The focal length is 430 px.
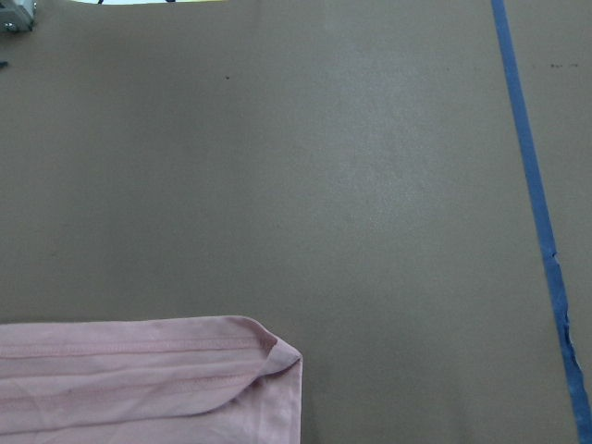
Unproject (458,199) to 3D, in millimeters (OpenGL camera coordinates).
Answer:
(109, 14, -290)

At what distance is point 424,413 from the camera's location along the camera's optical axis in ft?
0.81

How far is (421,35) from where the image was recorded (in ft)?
1.11

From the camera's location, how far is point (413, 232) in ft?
0.93

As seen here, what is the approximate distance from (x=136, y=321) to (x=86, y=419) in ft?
0.20

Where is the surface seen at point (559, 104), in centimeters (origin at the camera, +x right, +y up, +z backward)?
(19.2, 8.5, -31.3)

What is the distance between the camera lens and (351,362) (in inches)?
10.12

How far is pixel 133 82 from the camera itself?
0.33m

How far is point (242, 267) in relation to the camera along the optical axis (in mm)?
278

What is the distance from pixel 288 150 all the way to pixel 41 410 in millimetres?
225

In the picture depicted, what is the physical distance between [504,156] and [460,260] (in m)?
0.09

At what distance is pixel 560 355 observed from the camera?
10.03 inches

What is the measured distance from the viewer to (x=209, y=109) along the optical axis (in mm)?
320

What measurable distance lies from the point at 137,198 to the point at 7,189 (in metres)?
0.10

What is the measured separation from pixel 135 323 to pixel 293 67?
0.22 meters

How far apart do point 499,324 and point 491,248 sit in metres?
0.05

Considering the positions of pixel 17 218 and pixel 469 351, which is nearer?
pixel 469 351

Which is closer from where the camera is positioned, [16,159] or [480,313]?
[480,313]

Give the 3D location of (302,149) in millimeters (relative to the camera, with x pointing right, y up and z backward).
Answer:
(3, 51, -307)

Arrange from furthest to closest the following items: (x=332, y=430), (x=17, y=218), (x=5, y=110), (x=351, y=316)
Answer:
(x=5, y=110) → (x=17, y=218) → (x=351, y=316) → (x=332, y=430)

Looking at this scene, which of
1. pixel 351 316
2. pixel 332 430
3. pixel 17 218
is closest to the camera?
pixel 332 430

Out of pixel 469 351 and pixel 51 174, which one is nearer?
pixel 469 351

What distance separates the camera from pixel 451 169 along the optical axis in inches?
11.72
